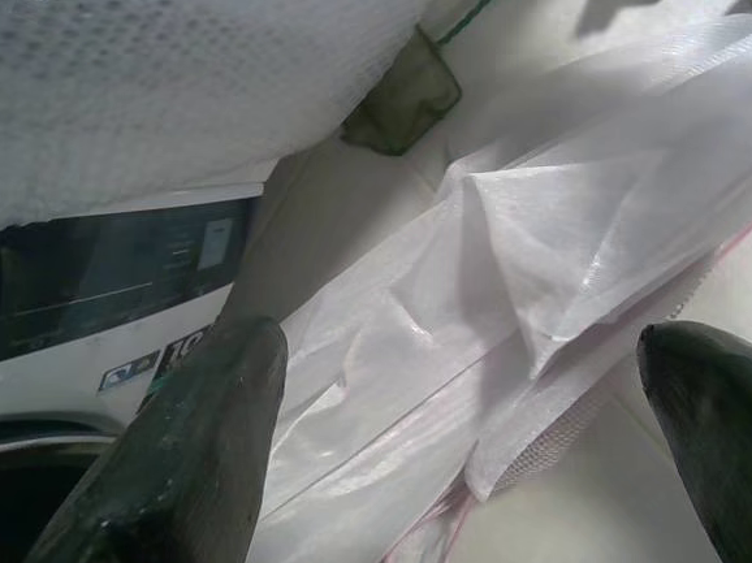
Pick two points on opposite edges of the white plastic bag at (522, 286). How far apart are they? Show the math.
Actual size: about 14.7 cm
Edges: (441, 199), (604, 374)
Apparent size = sqrt((604 - 441)^2 + (374 - 199)^2) = 239 px
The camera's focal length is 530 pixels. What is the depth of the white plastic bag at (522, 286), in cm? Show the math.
Depth = focal length * actual size / apparent size = 530 * 14.7 / 239 = 32.6 cm
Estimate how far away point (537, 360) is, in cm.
27.9
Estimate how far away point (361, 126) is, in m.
0.48
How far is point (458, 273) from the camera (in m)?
0.32
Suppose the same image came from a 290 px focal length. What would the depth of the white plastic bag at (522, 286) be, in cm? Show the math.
Depth = focal length * actual size / apparent size = 290 * 14.7 / 239 = 17.8 cm
